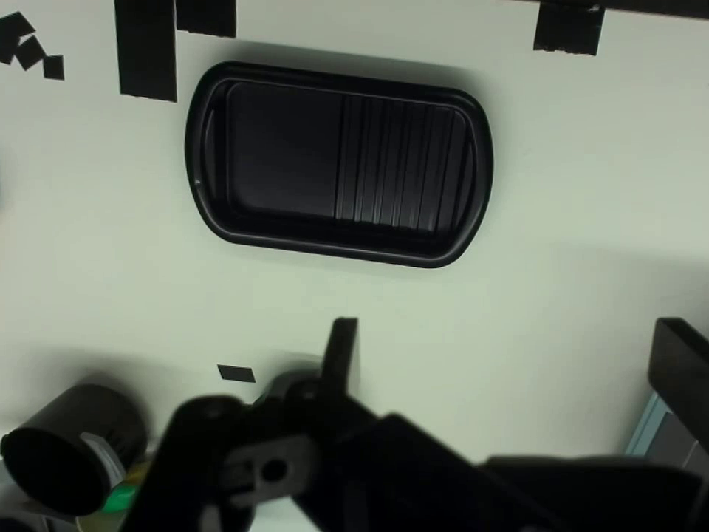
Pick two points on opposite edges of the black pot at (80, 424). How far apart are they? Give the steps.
True size ≈ 10.8 cm
Opposite edges: (47, 404), (111, 491)
Apparent size = √((111 − 47)² + (491 − 404)²) = 108 px
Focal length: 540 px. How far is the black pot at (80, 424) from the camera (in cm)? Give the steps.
Depth = focal length × true size ÷ apparent size = 540 × 10.8 ÷ 108 = 54.0 cm
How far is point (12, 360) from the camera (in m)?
0.586
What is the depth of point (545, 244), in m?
0.492
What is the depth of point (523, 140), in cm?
45.7
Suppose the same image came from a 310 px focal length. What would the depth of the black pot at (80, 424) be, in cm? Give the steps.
Depth = focal length × true size ÷ apparent size = 310 × 10.8 ÷ 108 = 31.0 cm
